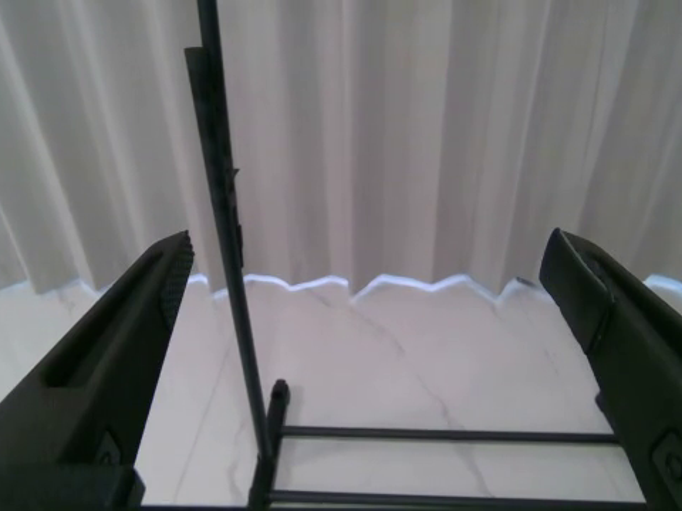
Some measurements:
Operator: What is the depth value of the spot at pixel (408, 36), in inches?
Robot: 42.8 in
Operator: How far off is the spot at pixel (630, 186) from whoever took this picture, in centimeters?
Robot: 122.8 cm
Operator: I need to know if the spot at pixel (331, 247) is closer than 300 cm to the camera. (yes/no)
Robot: yes
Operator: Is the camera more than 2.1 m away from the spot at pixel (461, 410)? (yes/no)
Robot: no
